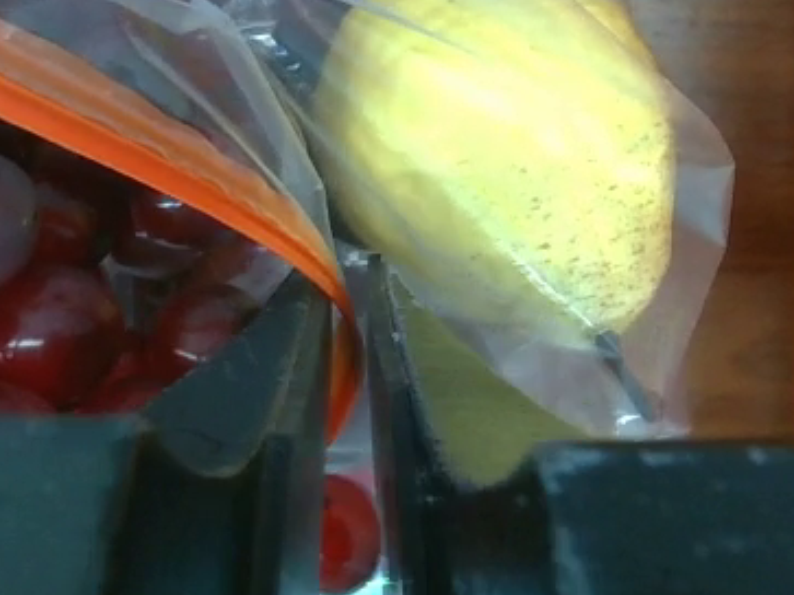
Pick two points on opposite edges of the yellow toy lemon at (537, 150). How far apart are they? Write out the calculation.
True span ≈ 7.2 cm
Opposite edges: (320, 86), (672, 190)
Span in the image = √((672 - 320)² + (190 - 86)²) = 367 px
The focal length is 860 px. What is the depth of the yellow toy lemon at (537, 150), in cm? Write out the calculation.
Depth = focal length · true span / span in the image = 860 · 7.2 / 367 = 16.9 cm
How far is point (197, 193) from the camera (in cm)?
11.4
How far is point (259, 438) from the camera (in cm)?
7.4
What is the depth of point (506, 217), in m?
0.16
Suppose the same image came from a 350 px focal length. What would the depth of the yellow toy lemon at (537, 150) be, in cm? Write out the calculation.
Depth = focal length · true span / span in the image = 350 · 7.2 / 367 = 6.9 cm
